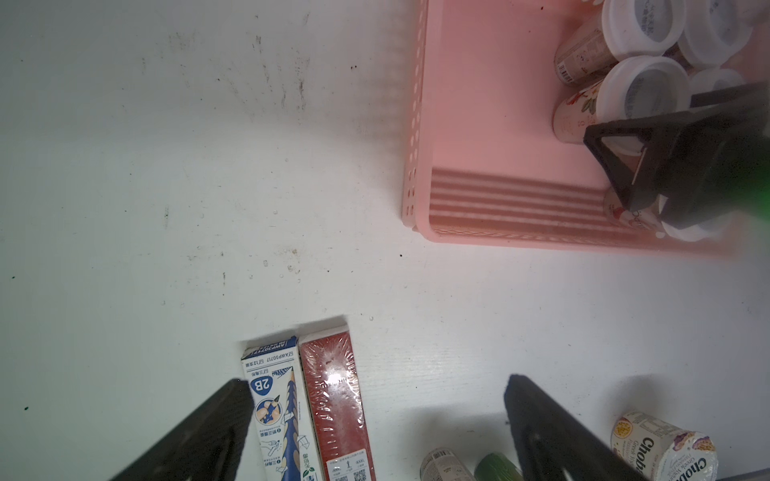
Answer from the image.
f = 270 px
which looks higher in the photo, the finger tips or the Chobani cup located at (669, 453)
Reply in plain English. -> In the photo, the finger tips appear higher than the Chobani cup located at (669, 453).
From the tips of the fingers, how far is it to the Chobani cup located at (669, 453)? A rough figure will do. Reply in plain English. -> From the end effector fingertips to the Chobani cup located at (669, 453) it is 16 in.
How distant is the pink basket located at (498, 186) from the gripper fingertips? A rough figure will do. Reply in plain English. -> The pink basket is located 10 in from the end effector's fingertips.
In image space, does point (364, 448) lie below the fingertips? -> Yes.
